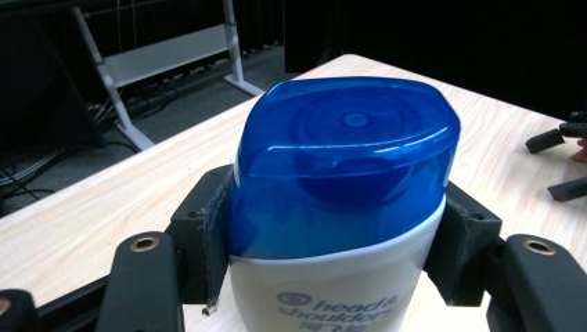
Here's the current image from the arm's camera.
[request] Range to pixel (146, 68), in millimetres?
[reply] About 1515 mm
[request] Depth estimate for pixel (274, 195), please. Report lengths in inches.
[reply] About 2.6 in
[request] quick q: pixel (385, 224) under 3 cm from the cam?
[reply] No
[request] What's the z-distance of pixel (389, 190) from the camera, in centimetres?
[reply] About 6.4 cm
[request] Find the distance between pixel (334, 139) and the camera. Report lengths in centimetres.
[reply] About 6.7 cm
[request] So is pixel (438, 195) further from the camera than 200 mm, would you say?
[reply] No
